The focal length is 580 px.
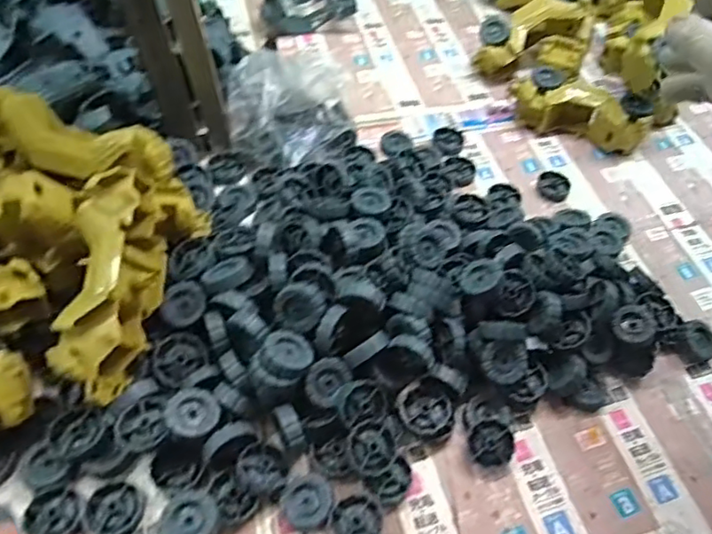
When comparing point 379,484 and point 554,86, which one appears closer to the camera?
point 379,484

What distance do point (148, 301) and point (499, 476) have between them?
0.313 metres

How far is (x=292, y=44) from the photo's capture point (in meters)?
0.816

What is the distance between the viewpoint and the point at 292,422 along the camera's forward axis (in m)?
0.445

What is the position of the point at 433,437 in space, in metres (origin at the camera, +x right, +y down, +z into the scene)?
(0.063, 0.138, 0.463)

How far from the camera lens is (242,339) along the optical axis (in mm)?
469

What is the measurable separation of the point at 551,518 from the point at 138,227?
39.9 centimetres

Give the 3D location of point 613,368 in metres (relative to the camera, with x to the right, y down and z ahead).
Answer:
(0.233, 0.092, 0.503)

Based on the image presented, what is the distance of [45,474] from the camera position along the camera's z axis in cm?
46.0

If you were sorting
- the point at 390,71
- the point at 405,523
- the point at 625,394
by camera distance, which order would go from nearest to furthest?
the point at 405,523 < the point at 625,394 < the point at 390,71

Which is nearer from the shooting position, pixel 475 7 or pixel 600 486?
pixel 600 486

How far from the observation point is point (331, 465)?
1.479ft

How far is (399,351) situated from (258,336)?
0.363ft

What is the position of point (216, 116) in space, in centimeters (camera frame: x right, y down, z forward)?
(-14.4, -15.8, 63.6)

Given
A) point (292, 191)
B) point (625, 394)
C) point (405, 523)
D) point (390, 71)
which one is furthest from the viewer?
point (390, 71)

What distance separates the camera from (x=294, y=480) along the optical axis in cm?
44.3

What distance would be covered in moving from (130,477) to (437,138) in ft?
1.543

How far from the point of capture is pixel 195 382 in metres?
0.463

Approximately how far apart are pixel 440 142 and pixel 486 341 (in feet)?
0.988

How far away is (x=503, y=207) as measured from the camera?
24.34 inches

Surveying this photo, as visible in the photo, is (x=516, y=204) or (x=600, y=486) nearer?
(x=600, y=486)

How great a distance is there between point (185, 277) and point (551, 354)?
318 millimetres

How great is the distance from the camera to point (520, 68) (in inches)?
30.64
